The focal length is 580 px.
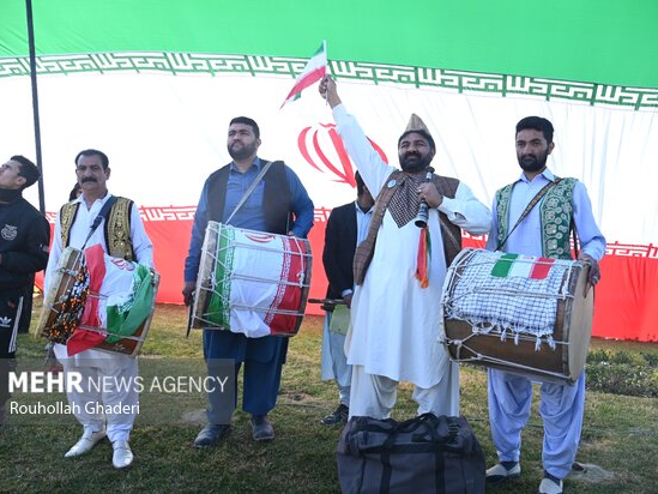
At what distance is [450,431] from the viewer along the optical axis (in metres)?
2.43

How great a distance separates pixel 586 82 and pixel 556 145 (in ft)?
2.29

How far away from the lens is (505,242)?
2918 millimetres

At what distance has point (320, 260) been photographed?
261 inches

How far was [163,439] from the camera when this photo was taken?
3.41 meters

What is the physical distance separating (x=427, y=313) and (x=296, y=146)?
415 cm

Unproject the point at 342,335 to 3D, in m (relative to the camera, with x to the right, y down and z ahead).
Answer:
(0.09, 0.59, 3.87)

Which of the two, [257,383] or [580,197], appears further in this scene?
[257,383]

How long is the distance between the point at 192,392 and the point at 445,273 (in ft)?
7.82

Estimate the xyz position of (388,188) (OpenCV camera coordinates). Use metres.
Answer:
(0.31, -0.30, 2.96)

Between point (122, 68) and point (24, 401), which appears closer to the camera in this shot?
point (24, 401)

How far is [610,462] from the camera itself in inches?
128

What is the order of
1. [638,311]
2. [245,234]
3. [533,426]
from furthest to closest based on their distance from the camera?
[638,311] → [533,426] → [245,234]

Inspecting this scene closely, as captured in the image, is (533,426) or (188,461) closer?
(188,461)

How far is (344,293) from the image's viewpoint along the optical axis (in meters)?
3.67

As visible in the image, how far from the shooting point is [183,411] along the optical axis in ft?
12.8

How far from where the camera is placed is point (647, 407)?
170 inches

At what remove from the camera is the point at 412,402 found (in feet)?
13.9

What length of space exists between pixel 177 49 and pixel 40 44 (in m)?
1.63

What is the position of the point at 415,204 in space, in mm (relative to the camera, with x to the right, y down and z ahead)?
(427, -210, 2840)

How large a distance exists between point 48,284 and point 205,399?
1700mm

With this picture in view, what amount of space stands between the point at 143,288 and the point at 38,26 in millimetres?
5181

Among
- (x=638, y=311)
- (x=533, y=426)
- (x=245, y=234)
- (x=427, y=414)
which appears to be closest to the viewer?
(x=427, y=414)
